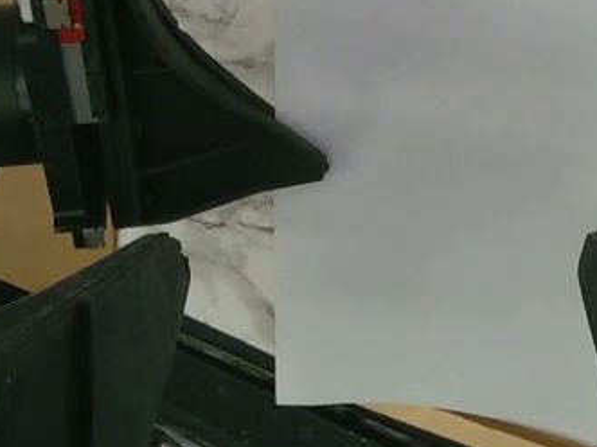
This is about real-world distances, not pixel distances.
distance from the point at (x=247, y=325) to the point at (x=261, y=164) is roughly 18.1 cm
In this photo, of the point at (x=53, y=33) and the point at (x=247, y=325), the one closer to the camera is the point at (x=53, y=33).
The point at (x=261, y=164) sits 29.2 cm from the camera.
